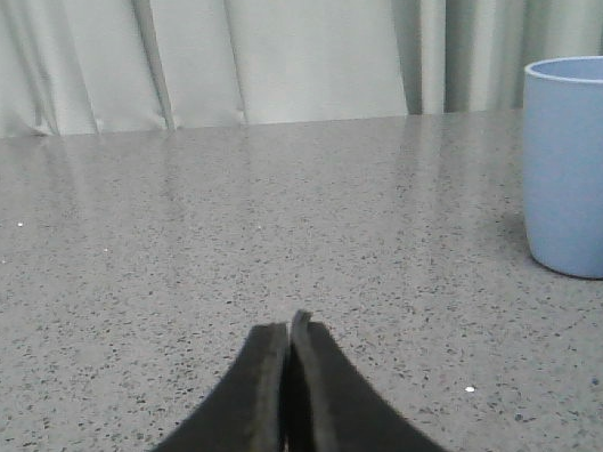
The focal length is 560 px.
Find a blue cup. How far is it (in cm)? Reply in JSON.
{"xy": [586, 169], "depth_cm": 27.1}
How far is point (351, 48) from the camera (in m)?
0.64
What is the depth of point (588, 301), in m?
0.28
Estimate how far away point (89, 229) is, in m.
0.41
